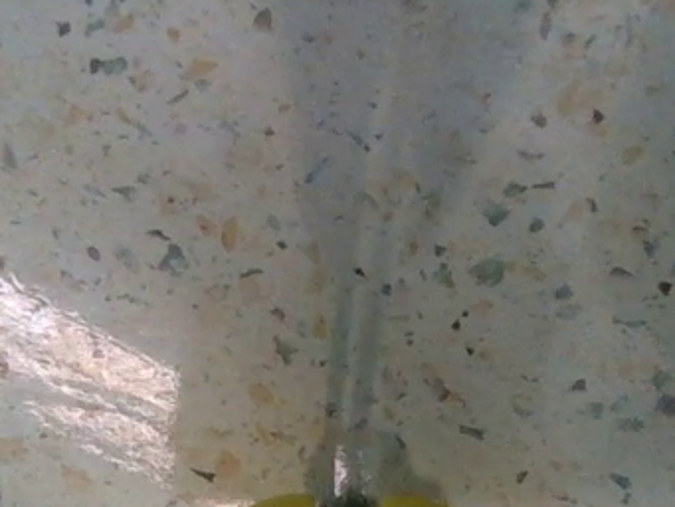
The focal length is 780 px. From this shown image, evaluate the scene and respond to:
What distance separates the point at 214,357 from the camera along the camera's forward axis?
0.309 feet

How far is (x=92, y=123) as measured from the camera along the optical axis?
85 mm

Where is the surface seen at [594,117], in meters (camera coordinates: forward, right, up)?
(0.084, 0.028, 0.015)

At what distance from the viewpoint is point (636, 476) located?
0.099 meters

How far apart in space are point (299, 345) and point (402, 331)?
1.2 centimetres

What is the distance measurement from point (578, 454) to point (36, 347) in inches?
2.70

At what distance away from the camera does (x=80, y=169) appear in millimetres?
87

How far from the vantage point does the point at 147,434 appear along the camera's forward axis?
98 mm

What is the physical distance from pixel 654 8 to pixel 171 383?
0.228ft

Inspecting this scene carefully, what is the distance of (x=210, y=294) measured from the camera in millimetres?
91

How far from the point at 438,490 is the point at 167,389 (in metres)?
0.037

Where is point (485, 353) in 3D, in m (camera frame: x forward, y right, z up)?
(0.094, 0.018, -0.012)

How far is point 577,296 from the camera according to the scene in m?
0.091

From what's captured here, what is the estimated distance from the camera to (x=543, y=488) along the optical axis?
100 mm
